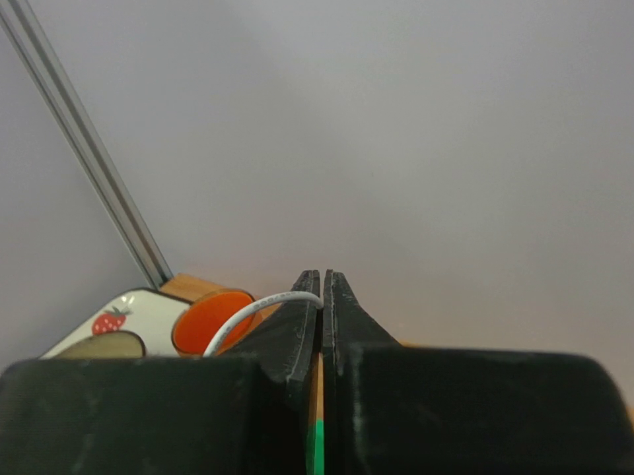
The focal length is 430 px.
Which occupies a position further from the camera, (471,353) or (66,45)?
(66,45)

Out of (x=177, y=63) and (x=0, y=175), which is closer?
(x=177, y=63)

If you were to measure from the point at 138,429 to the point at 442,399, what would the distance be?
0.023 metres

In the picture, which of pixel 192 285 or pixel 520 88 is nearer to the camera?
pixel 520 88

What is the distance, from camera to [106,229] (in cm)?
64.4

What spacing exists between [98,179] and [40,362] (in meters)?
0.649

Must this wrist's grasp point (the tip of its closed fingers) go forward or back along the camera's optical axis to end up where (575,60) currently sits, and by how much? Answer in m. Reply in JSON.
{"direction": "forward", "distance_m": 0.076}

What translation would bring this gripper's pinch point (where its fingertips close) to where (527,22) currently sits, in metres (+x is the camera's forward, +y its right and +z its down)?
(0.079, 0.114, -0.134)

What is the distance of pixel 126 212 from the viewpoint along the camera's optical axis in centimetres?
64.2

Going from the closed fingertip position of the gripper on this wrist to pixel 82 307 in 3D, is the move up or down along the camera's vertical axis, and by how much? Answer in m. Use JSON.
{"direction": "down", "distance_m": 0.086}

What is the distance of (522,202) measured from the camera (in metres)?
0.289

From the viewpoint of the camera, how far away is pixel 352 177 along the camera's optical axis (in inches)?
14.30

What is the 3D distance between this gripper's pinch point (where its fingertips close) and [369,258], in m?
0.265

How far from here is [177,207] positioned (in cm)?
57.0

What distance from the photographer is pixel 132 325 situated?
1.933ft

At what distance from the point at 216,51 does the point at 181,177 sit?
0.192 m

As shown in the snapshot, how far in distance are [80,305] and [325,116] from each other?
0.496 meters

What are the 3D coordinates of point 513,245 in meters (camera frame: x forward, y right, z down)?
(0.312, 0.145, 0.006)

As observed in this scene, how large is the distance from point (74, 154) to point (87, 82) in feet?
0.389

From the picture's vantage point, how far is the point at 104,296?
65.2cm

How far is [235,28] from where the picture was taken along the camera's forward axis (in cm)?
34.4

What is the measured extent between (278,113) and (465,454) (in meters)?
0.365

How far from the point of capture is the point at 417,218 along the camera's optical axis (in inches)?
13.74

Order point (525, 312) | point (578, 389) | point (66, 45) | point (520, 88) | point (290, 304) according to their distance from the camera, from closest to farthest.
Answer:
point (578, 389)
point (290, 304)
point (520, 88)
point (525, 312)
point (66, 45)

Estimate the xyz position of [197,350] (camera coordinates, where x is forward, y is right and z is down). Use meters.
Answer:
(0.436, -0.122, 0.116)

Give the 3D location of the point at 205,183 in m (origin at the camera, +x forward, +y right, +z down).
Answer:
(0.496, -0.129, -0.063)

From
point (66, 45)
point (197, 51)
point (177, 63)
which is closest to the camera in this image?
point (197, 51)
